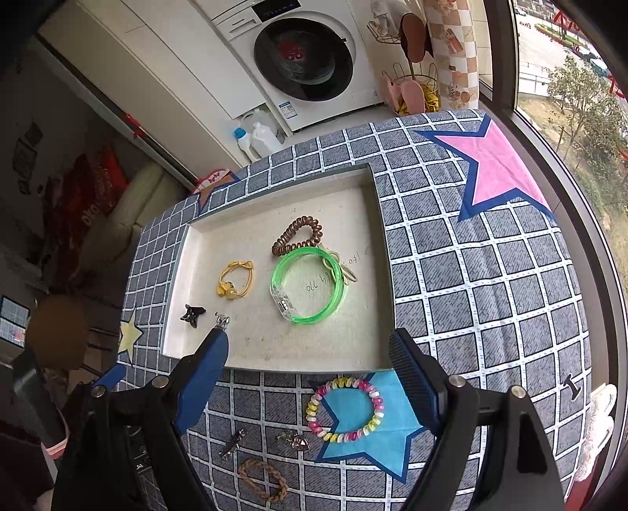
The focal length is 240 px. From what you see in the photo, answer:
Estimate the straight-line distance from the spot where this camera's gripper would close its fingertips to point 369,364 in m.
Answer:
0.100

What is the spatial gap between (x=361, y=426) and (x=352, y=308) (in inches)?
4.43

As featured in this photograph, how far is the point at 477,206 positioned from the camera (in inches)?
8.05

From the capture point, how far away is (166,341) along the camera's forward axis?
0.280 meters

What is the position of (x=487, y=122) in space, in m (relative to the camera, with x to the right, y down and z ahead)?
(0.264, -0.214, 0.230)

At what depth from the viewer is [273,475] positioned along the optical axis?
17.9 centimetres

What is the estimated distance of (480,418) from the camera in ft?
0.177

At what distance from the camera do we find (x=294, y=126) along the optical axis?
4.152ft

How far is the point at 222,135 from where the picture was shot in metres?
1.071

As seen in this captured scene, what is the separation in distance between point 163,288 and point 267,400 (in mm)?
284

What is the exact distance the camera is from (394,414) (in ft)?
0.564

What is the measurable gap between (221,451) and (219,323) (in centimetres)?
16.6

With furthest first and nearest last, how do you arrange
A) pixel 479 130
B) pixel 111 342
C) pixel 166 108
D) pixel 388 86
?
pixel 111 342, pixel 388 86, pixel 166 108, pixel 479 130

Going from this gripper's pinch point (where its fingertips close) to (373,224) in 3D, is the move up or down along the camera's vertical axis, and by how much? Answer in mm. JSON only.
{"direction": "up", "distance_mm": 83}

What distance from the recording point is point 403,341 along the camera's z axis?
9.5cm

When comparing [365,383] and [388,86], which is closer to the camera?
[365,383]

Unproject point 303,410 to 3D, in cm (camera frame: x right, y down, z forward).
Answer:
(-0.4, 13.8, 20.6)

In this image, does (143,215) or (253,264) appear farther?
(143,215)

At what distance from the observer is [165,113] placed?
0.780m

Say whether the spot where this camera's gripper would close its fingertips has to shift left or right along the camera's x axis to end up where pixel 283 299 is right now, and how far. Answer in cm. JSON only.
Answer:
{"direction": "left", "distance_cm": 2.5}

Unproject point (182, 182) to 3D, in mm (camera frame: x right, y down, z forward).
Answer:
(-747, -511, 1247)

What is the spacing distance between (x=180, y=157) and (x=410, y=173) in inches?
45.07

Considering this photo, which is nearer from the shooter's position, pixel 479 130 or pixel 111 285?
pixel 479 130

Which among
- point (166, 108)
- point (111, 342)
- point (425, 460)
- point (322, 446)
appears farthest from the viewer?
point (111, 342)

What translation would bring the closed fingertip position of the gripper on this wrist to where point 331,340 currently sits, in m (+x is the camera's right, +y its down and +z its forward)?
(0.022, 0.031, 0.091)

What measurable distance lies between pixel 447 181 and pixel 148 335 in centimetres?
51.1

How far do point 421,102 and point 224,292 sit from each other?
3.884ft
